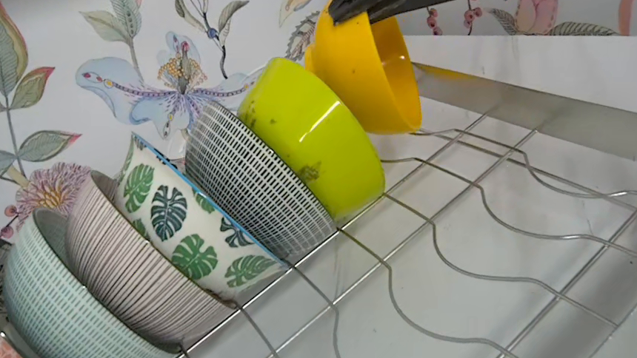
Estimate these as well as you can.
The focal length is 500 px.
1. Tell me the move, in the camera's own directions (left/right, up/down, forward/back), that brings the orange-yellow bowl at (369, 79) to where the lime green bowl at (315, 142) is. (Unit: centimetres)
3.6 to the left, 3.7 down, 4.4 back
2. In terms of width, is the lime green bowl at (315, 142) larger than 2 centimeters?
yep
